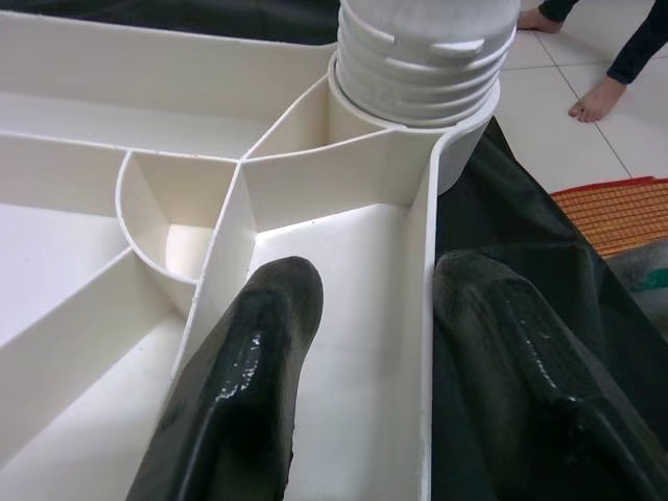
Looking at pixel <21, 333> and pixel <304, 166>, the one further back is pixel <304, 166>.
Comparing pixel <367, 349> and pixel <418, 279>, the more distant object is pixel <367, 349>.
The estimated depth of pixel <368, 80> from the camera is 0.132 m.
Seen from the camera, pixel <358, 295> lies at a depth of 0.145 m.
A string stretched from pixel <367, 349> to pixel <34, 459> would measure 0.100 m.
